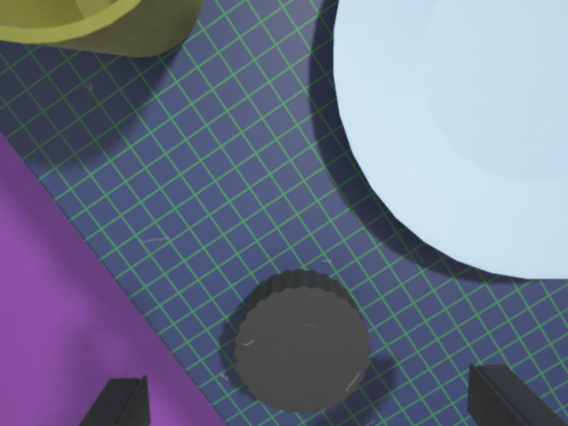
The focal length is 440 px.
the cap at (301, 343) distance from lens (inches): 6.7
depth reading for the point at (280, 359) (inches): 6.7
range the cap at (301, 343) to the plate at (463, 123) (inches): 4.2
